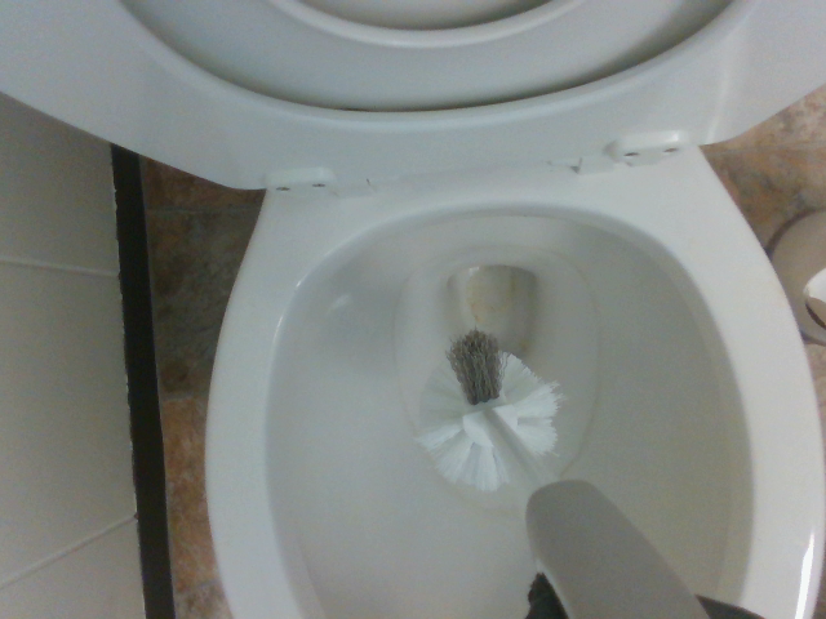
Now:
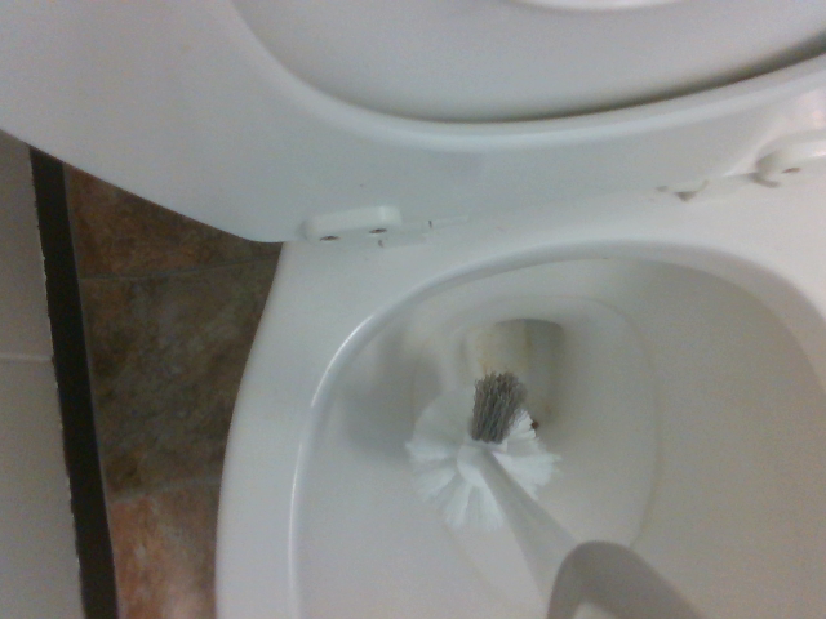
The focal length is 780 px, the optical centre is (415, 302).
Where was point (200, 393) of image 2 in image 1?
hidden
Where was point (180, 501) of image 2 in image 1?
hidden
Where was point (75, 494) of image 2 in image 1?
[133, 389]
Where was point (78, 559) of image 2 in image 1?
[132, 442]
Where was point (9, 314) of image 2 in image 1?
[83, 234]
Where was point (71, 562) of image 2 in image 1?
[126, 444]
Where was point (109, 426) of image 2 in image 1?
[165, 336]
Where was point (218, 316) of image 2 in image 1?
hidden
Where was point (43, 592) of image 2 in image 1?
[99, 463]
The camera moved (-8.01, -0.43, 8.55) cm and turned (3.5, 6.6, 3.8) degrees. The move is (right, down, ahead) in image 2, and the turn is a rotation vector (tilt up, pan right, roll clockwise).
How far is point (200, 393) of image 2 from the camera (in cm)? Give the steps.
Match in image 1: hidden, so can't triangulate
Estimated depth ≈ 72.7 cm
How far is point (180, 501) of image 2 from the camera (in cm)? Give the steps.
Match in image 1: hidden, so can't triangulate
Estimated depth ≈ 72.2 cm
